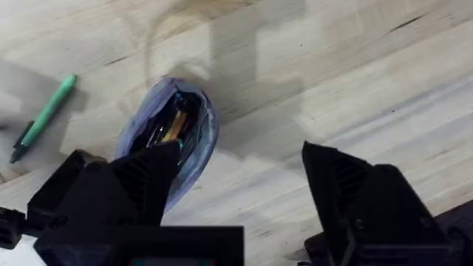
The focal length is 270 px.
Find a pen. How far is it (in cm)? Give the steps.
Position in the image: (43, 114)
Opposite edges: (9, 161), (77, 76)
Size in the image = √((77 - 9)² + (161 - 76)²) = 109 px
Actual size ≈ 14.6 cm
Depth = focal length · actual size / size in the image = 270 · 14.6 / 109 = 36.2 cm
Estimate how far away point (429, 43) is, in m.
0.400
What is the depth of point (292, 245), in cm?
46.3
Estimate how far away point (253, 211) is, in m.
0.435
